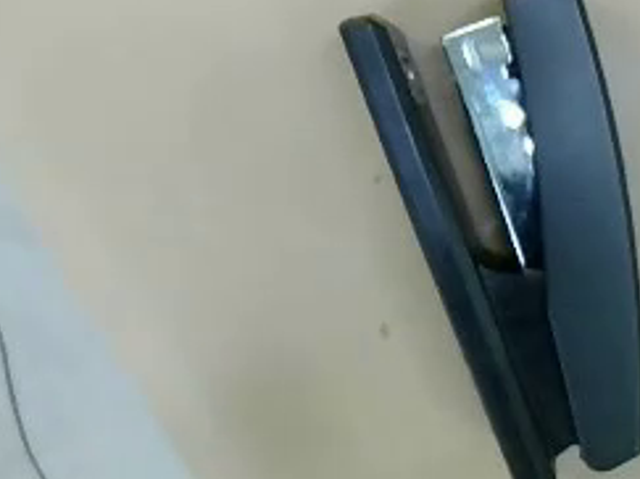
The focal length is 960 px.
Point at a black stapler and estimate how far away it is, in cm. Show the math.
Position in the image: (543, 314)
Endpoints: (465, 27), (626, 461)
Apparent size = sqrt((626 - 465)^2 + (461 - 27)^2) = 463 px
True size ≈ 10.6 cm
Distance = focal length * true size / apparent size = 960 * 10.6 / 463 = 22.0 cm
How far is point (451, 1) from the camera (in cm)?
22.7
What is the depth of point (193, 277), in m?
0.258
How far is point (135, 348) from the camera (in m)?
0.267
